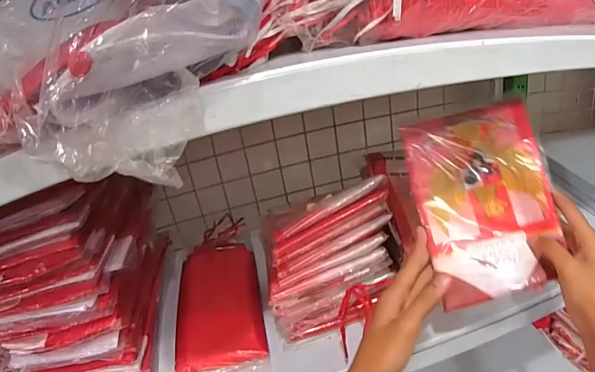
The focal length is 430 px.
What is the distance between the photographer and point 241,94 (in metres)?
0.27

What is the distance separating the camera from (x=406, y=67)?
28.5 centimetres

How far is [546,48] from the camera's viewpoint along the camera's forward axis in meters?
0.29

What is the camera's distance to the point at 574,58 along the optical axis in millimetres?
302

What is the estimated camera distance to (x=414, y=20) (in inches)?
12.26

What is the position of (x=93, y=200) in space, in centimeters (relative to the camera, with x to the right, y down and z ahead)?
(-23.2, 1.2, 43.5)

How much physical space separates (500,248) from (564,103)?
0.56 m

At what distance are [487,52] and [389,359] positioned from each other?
0.26 m

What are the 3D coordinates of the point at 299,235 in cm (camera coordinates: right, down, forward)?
(0.2, 5.3, 45.6)

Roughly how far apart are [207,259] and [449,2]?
452 millimetres

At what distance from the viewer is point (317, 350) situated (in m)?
0.45

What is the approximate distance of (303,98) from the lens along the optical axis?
282 millimetres

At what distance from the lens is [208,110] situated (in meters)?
0.27

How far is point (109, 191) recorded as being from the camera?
1.618 feet

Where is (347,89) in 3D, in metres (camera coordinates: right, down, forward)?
(0.032, -0.066, 0.284)
